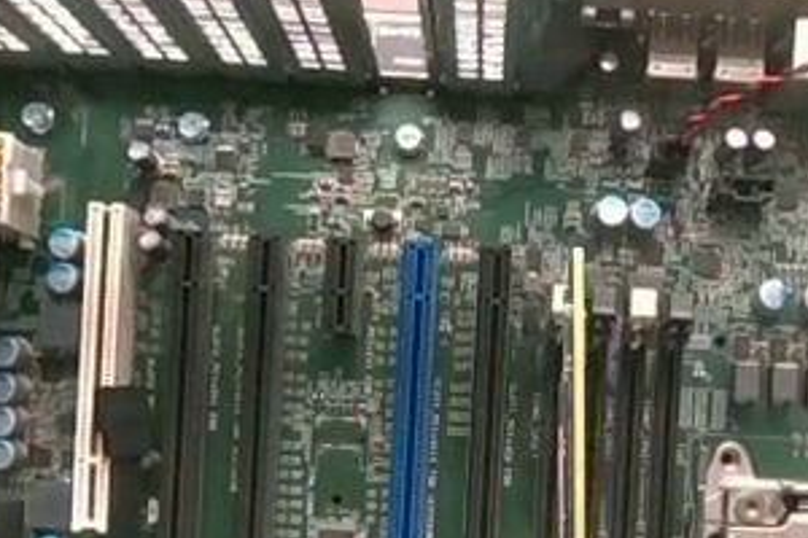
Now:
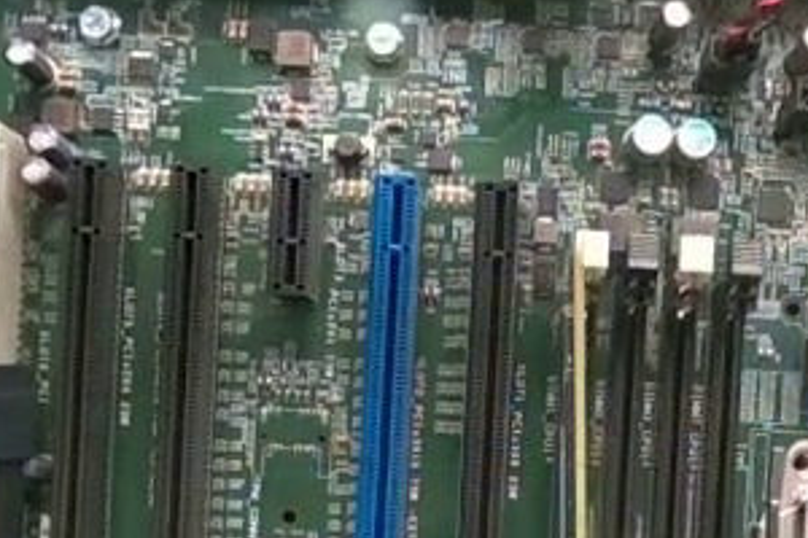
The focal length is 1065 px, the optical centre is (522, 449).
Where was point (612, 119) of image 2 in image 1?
[583, 197]
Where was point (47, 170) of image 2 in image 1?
[157, 239]
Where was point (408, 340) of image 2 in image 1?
[427, 365]
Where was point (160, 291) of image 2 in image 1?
[240, 329]
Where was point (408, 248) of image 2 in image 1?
[428, 296]
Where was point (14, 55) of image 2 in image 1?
[134, 153]
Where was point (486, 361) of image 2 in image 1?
[486, 381]
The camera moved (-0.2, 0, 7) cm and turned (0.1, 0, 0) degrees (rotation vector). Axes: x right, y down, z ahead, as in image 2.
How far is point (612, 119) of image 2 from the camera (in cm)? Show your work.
Match in image 1: (583, 197)
Lens distortion: small
Corrected for the turn = (583, 197) rotated by (-0.1, 0, 0) degrees = (583, 199)
Shift in y = 199 - 119 = 80 px
Pixels from centre = 199 - 449 = -250 px
Depth = (focal length * move down - pixels from centre * move ahead) / shift = (1065 * 0 - (-250) * 7) / 80 = (0 - (-1750)) / 80 = 1750 / 80 = 21.9 cm
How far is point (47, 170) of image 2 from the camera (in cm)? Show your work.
Match in image 1: (157, 239)
Lens distortion: small
Corrected for the turn = (157, 239) rotated by (-0.1, 0, 0) degrees = (157, 241)
Shift in x = 157 - 47 = 110 px
Pixels from centre = 157 - 522 = -365 px
Depth = (focal length * move right - pixels from centre * move ahead) / shift = (1065 * (-0.2) - (-365) * 7) / 110 = (-213 - (-2555)) / 110 = 2342 / 110 = 21.3 cm
